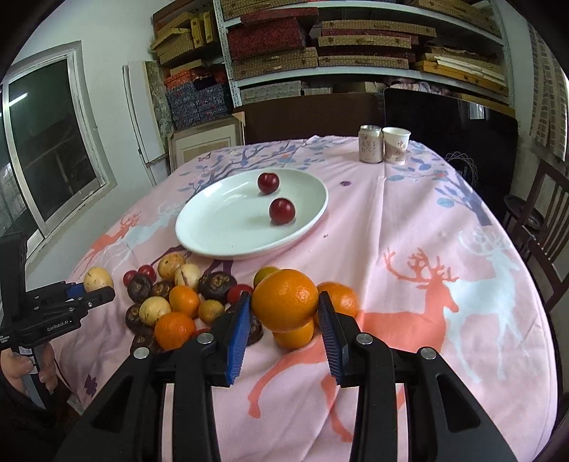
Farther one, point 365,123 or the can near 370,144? Point 365,123.
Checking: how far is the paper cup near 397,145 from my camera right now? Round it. 44 cm.
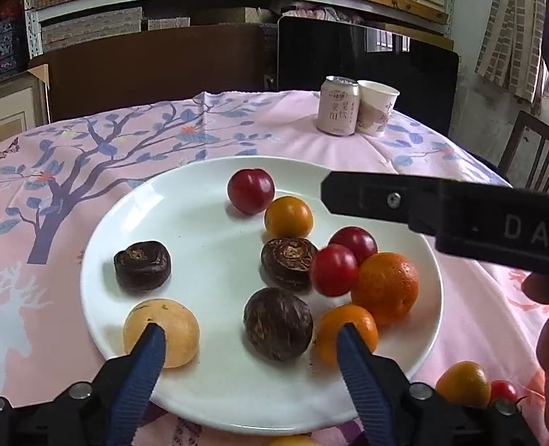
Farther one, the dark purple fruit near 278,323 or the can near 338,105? The can.
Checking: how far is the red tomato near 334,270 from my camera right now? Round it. 18 cm.
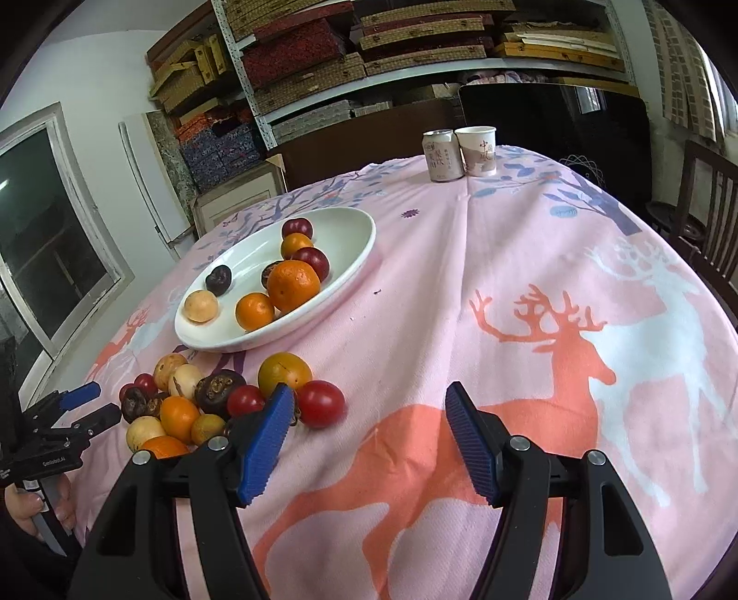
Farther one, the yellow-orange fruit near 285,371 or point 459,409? The yellow-orange fruit near 285,371.
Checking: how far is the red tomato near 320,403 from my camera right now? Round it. 15 cm.
